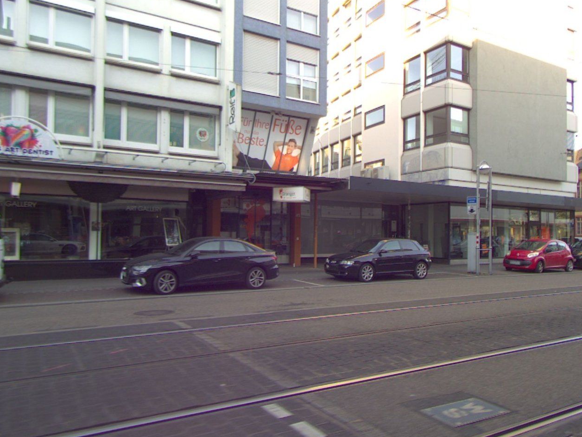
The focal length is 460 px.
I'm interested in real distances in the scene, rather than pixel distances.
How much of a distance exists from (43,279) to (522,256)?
19016 mm

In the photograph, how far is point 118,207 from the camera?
26.2m

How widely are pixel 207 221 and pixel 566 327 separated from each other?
47.1ft

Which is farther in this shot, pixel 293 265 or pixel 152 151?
pixel 293 265

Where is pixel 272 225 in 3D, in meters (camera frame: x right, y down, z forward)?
(-0.90, 0.31, 21.35)

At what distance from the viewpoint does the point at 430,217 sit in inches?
1114

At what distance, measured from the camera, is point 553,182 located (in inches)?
1147

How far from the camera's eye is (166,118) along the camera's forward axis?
651 inches

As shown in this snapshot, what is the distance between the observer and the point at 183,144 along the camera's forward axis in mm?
16806

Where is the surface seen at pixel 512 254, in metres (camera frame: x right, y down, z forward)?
(10.00, 1.57, 20.75)

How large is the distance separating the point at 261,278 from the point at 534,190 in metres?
22.1

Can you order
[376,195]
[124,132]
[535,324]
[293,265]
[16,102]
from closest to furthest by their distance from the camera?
[535,324] → [16,102] → [124,132] → [293,265] → [376,195]

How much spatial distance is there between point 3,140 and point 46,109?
2432 millimetres

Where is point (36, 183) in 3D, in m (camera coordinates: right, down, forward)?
(-7.78, -1.03, 13.87)

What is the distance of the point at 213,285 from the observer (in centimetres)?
1300

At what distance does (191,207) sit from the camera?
19156 mm

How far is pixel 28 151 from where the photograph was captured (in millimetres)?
12829

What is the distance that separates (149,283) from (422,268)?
986cm

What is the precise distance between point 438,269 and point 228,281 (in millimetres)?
9385

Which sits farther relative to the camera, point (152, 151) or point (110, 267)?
point (152, 151)

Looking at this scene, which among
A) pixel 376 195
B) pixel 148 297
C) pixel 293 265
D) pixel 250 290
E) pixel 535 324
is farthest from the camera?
pixel 376 195

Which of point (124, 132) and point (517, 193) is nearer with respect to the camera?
point (124, 132)

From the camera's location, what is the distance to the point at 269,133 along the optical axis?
767 inches
